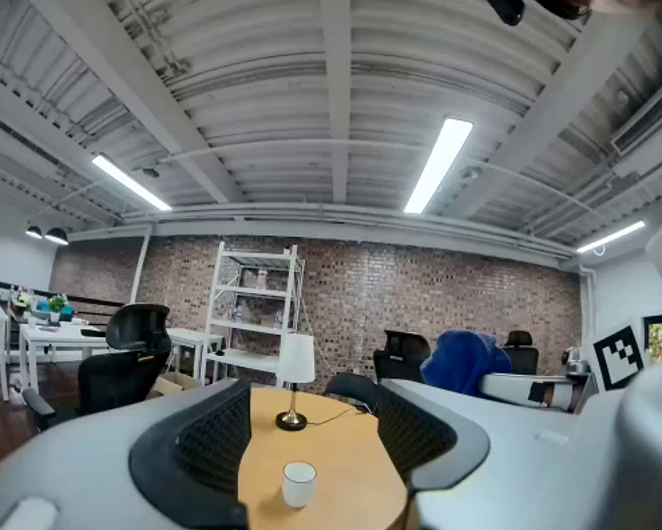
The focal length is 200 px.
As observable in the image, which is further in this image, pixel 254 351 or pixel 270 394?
pixel 254 351

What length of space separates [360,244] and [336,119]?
1.757m

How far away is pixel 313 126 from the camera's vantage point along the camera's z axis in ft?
5.784

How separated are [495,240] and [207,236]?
4520 millimetres

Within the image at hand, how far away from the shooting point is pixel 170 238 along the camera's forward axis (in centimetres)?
314.1

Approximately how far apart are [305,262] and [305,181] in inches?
44.42

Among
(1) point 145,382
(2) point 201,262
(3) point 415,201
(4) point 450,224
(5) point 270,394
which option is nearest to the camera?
(1) point 145,382

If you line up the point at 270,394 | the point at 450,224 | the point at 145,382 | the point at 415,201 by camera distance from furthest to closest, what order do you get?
the point at 450,224, the point at 415,201, the point at 270,394, the point at 145,382

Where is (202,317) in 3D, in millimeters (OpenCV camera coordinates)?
(-2013, 807, 2728)

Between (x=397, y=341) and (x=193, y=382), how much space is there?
2064 mm

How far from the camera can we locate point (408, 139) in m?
1.801

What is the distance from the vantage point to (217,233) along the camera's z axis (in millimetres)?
3067

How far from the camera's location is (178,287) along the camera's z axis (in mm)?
2877

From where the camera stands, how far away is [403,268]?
2.814m

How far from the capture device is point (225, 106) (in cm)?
148.8

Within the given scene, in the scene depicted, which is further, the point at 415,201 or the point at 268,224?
the point at 268,224

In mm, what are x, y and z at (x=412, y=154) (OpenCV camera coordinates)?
(870, -1175, 1978)

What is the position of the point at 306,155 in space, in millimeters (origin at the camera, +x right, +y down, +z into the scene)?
(-255, -1246, 2167)

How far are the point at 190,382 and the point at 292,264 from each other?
1.730m

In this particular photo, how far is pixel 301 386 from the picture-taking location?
7.943 ft

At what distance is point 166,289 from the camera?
112.95 inches

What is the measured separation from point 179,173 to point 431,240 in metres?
3.729

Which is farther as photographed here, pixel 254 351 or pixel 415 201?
pixel 254 351
